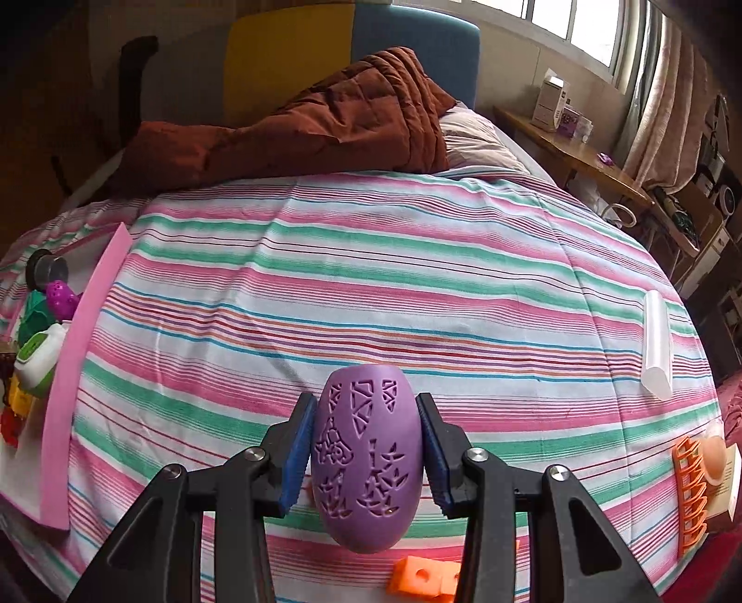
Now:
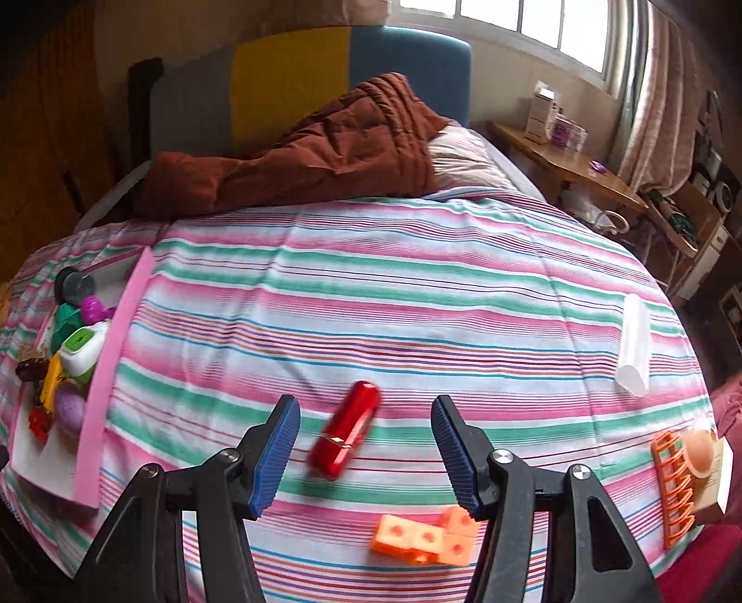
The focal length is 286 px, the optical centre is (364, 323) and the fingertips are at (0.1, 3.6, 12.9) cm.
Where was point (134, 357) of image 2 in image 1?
[101, 352]
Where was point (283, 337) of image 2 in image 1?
[273, 328]
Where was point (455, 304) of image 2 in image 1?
[478, 291]
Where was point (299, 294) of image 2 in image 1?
[294, 275]
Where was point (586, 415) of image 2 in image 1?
[617, 422]
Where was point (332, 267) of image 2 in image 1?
[333, 244]
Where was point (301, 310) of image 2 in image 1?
[296, 294]
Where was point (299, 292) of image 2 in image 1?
[294, 273]
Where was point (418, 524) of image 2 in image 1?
[446, 564]
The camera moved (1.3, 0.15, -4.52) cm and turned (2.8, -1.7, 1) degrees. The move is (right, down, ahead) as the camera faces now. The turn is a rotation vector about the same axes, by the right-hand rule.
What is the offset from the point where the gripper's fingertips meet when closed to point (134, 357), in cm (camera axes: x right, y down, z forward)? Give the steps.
In image 1: (101, 352)
Lens distortion: too large to triangulate
Depth ~ 20.2 cm
Right of the camera ~ -21.6 cm
Down from the camera ~ 3.2 cm
From the fingertips = (right, down, depth) - fingertips = (-21.6, 3.2, 20.2) - (0.1, 3.6, 12.9) = (-21.7, -0.4, 7.3) cm
Between the fingers? no
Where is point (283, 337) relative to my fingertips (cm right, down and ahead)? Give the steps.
In image 1: (273, 328)
Lens distortion: small
Without the rotation = (273, 328) rotated by (-2.8, 1.7, -1) degrees = (282, 343)
Disparity in y = 343 - 337 = 6 px, too small to triangulate
Depth ~ 23.4 cm
Right of the camera ~ -6.9 cm
Down from the camera ~ 1.2 cm
From the fingertips = (right, down, depth) - fingertips = (-6.9, 1.2, 23.4) - (0.1, 3.6, 12.9) = (-7.0, -2.4, 10.5) cm
Between the fingers? no
